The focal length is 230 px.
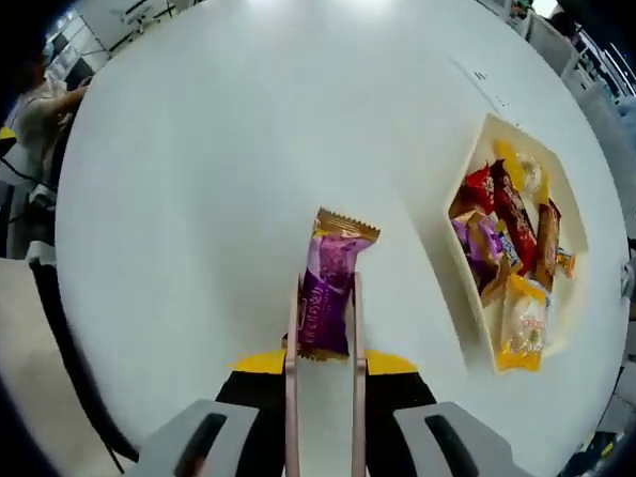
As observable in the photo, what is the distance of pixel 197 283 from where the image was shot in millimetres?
133

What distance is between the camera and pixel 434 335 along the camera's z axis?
0.128 m

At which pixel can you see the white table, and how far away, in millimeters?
(196, 142), 151 millimeters

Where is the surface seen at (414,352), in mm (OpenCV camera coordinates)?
(63, 75, 126)

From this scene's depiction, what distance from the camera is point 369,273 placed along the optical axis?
13.5 cm

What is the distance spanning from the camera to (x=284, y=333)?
129 mm

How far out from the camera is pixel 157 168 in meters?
0.148

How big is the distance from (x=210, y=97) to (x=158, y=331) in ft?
0.654

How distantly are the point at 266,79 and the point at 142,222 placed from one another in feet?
0.524

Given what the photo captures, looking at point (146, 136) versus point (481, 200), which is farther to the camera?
point (146, 136)

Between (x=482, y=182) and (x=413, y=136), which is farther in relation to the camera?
(x=413, y=136)

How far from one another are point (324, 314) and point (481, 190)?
4.90 inches

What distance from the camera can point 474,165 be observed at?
136mm

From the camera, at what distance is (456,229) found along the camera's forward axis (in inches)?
4.48

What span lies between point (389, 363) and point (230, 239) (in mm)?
116

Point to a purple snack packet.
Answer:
[328,286]

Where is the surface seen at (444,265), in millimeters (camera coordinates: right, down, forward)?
(85, 18, 135)

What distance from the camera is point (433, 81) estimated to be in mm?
163
